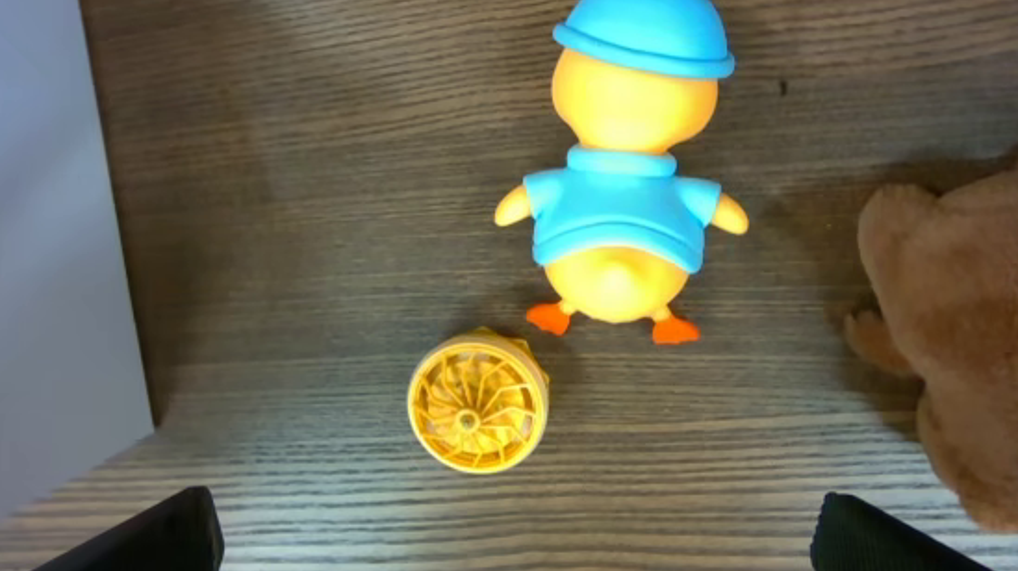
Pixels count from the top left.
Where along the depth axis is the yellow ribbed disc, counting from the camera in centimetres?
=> 21.6 cm.
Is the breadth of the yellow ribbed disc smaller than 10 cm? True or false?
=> True.
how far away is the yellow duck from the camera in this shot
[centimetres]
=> 17.7 cm.
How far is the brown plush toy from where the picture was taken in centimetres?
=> 14.9 cm.
